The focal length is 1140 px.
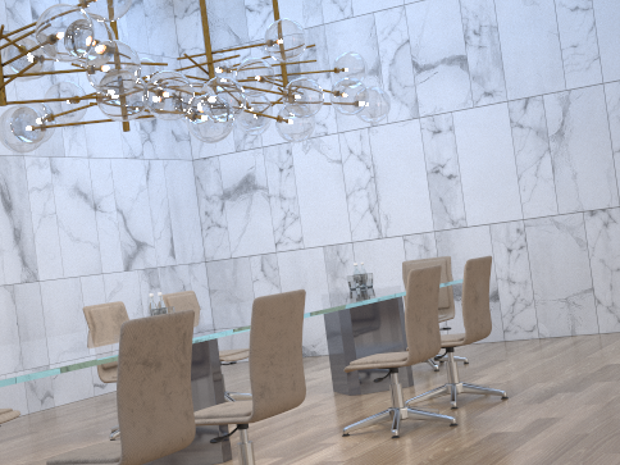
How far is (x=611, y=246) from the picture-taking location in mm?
11513

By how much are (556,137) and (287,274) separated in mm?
3513

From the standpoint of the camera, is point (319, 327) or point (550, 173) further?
point (319, 327)

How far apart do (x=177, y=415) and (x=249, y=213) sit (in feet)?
29.1

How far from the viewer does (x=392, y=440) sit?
22.3ft

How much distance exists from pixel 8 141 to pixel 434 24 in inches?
265

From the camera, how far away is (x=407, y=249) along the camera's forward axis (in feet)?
41.2

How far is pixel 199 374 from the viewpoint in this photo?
672 centimetres

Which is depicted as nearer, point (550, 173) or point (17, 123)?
point (17, 123)

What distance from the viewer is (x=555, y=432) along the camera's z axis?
640 centimetres

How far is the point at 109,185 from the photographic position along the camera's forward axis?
12328 millimetres

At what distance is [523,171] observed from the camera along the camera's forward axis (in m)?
11.9

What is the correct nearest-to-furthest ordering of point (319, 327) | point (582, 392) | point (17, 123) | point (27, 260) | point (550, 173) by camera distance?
point (17, 123)
point (582, 392)
point (27, 260)
point (550, 173)
point (319, 327)

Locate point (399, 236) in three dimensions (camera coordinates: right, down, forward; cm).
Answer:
(98, 4, 1261)

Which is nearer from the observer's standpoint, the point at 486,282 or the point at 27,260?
the point at 486,282

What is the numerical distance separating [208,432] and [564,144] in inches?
247

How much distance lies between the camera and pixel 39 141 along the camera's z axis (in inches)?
261

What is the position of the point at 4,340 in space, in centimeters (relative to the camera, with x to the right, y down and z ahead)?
(-288, 101, 1063)

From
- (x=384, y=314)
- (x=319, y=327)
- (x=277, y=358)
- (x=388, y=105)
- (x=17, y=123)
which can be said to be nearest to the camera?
(x=277, y=358)

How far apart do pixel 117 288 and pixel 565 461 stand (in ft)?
24.5

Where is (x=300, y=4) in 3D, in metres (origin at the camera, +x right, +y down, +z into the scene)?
(-0.11, -2.62, 13.05)

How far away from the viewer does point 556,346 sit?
1092 centimetres

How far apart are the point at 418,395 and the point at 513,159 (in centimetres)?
406
